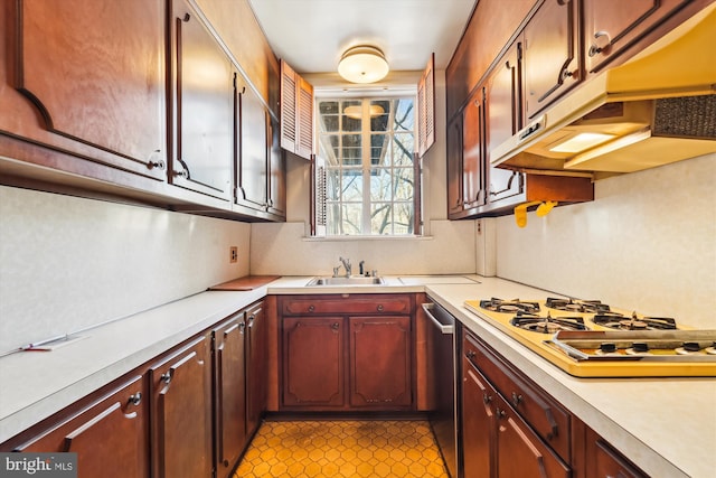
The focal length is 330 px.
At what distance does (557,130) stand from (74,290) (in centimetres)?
167

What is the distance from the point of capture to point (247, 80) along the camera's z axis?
2033mm

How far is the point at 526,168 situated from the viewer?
1.42 m

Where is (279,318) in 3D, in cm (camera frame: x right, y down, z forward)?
(-54, 54, 224)

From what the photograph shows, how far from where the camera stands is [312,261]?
2877 mm

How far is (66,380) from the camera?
750mm

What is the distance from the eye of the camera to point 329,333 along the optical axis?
2.24 m

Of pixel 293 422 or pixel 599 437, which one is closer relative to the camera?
pixel 599 437

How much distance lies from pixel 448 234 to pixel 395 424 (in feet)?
5.05

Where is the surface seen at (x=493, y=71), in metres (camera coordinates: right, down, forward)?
(0.75, -0.93, 1.83)

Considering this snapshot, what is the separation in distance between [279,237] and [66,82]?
7.00 feet

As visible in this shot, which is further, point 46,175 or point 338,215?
point 338,215

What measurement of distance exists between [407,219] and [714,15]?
2.45m

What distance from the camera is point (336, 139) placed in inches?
122

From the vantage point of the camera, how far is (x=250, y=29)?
209 cm

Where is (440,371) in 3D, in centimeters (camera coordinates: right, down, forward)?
(47, 76, 189)

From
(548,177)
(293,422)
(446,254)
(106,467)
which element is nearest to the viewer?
(106,467)

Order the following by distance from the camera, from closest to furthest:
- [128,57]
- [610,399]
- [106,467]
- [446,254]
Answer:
1. [610,399]
2. [106,467]
3. [128,57]
4. [446,254]

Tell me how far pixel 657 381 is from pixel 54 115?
1488mm

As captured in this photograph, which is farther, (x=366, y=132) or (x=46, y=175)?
(x=366, y=132)

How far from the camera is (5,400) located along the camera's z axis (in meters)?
0.66

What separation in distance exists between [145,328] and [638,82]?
64.3 inches

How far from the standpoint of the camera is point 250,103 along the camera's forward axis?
207 centimetres
